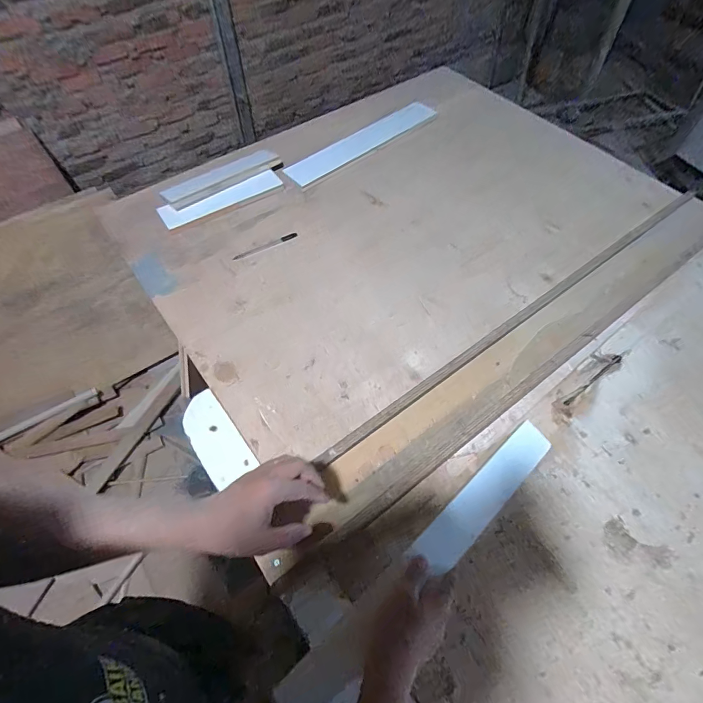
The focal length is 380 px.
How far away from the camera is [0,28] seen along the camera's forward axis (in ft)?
4.15

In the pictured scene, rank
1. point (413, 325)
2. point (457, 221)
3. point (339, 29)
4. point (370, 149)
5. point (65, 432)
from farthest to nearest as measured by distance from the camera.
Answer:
point (339, 29) > point (65, 432) > point (370, 149) > point (457, 221) > point (413, 325)

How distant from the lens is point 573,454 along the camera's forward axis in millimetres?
656

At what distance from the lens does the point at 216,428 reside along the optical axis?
667 millimetres

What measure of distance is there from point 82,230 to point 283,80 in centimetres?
136.2

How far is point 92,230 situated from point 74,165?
18.20 inches

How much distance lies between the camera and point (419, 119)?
1163 millimetres

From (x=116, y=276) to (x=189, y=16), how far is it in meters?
1.11

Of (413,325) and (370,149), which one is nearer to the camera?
(413,325)

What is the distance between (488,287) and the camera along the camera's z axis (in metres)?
0.84

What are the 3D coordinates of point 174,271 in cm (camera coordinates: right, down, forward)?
(-39.8, -18.0, 86.6)

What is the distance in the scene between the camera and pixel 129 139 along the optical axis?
1.75 meters

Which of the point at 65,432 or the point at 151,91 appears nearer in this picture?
the point at 65,432

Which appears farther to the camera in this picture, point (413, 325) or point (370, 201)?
point (370, 201)

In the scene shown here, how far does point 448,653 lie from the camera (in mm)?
503

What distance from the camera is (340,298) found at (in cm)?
83.0

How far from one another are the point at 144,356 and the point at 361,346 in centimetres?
127.2

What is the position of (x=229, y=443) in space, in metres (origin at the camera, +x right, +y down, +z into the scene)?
(-0.209, 0.158, 0.658)

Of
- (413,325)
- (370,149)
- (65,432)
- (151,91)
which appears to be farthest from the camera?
(151,91)

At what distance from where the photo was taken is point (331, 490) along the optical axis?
596 millimetres

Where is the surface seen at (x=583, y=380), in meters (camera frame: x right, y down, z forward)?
(0.439, 0.054, 0.727)

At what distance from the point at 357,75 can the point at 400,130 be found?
159.5 cm

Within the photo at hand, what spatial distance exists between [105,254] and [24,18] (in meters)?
0.77
